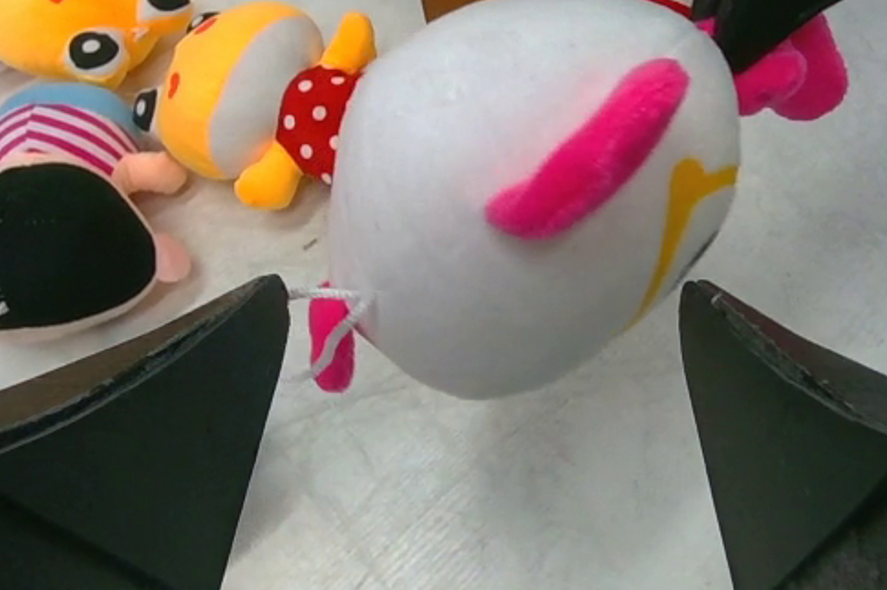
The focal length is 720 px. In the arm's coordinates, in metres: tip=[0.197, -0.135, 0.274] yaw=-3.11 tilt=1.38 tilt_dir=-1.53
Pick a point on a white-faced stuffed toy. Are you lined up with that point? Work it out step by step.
White-faced stuffed toy: at (536, 167)
Spot straight below the gripper: (486, 293)
Error right in the image ≈ 0.011 m
Error up in the image ≈ 0.016 m
Image right, in the arm's axes = (cos(yaw), sin(yaw)) = (cos(-3.11), sin(-3.11)) = (-1.000, -0.032)
Image up, in the arm's axes = (-sin(yaw), cos(yaw)) = (0.032, -1.000)
Move = error right × image right + error up × image up = 0.011 × (-1.000, -0.032) + 0.016 × (0.032, -1.000) = (-0.010, -0.016) m
New position = tip + move = (0.197, -0.135) + (-0.010, -0.016) = (0.187, -0.151) m
Distance to move = √((-0.010)² + (-0.016)²) = 0.019 m
Lined up (within 0.02 m)? 0.019 < 0.02, so yes
